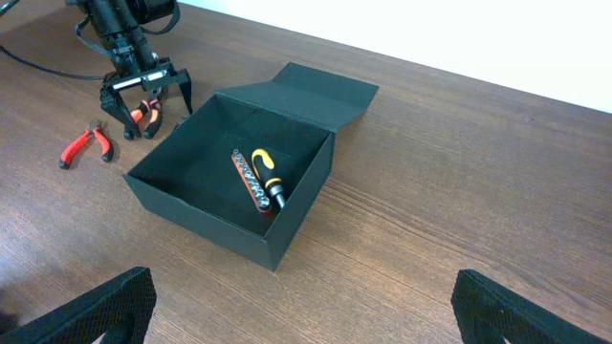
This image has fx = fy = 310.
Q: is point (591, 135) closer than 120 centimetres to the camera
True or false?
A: true
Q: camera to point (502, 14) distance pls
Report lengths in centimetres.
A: approximately 55.6 centimetres
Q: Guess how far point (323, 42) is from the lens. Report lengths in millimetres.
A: approximately 739 millimetres
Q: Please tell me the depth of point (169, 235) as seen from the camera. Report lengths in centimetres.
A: approximately 40.7 centimetres
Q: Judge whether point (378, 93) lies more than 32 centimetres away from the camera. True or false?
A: true
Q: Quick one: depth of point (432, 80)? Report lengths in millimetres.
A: approximately 638 millimetres
